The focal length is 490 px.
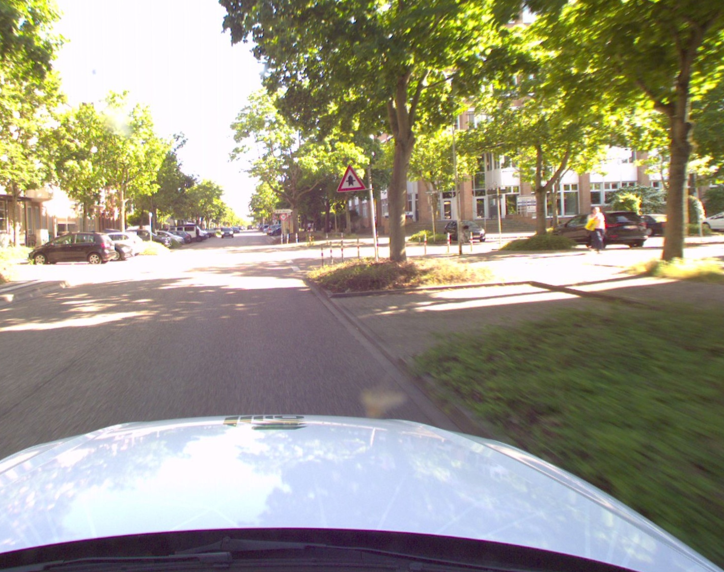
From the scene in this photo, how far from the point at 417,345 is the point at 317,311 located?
2995 millimetres

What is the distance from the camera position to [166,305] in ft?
31.4

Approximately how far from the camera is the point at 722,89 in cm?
2285

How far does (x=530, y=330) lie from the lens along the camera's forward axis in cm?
441

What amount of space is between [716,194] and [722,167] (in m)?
28.8

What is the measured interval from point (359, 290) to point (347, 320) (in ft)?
8.93

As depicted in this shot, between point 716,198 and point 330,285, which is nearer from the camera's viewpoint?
point 330,285

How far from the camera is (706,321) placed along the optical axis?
4906 mm

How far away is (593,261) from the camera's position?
587 inches

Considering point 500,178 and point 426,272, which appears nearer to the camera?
point 426,272

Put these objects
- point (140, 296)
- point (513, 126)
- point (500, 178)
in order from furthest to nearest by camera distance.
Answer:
point (500, 178), point (513, 126), point (140, 296)

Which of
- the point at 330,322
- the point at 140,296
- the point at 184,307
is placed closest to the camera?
the point at 330,322

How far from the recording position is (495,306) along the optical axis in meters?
8.99

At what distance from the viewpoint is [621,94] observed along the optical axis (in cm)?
1310

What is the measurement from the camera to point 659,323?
15.8 feet

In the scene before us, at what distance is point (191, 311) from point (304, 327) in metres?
2.57

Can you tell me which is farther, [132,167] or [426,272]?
[132,167]

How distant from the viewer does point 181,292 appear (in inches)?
445

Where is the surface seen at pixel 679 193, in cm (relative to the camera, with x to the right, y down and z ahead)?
(612, -192, 1131)

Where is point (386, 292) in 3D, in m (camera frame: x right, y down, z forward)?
(0.39, 0.12, 10.85)

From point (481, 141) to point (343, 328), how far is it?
17.6m

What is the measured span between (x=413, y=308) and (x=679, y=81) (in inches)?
273

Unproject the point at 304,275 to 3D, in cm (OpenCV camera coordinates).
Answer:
(-195, -34, 1559)
